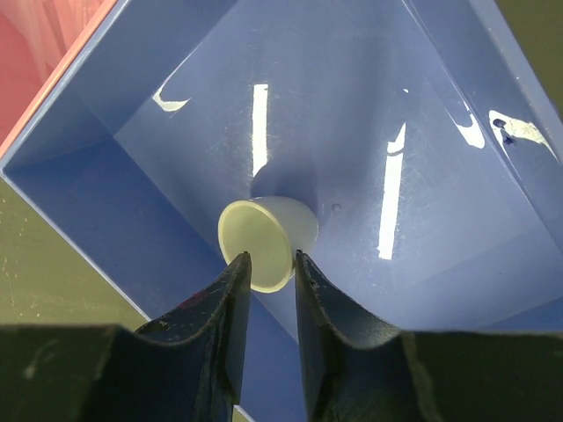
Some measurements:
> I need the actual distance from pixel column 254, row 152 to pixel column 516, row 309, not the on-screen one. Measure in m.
0.169
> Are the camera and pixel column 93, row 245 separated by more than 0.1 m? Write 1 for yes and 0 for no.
1
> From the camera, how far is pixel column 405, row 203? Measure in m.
0.179
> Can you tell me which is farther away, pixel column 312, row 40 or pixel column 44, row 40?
pixel column 44, row 40
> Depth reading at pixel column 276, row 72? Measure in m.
0.166
